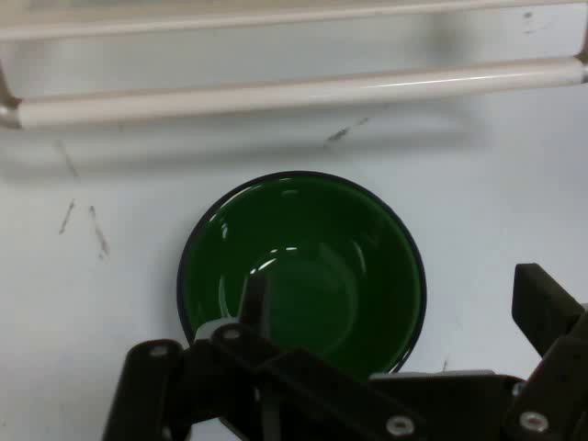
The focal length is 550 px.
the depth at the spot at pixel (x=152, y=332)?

about 38.0 centimetres

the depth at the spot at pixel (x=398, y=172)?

about 42.0 centimetres

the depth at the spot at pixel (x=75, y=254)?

about 39.5 centimetres

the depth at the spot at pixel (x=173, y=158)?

about 41.8 centimetres

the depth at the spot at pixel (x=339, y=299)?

about 37.7 centimetres

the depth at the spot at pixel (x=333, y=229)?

about 38.1 centimetres

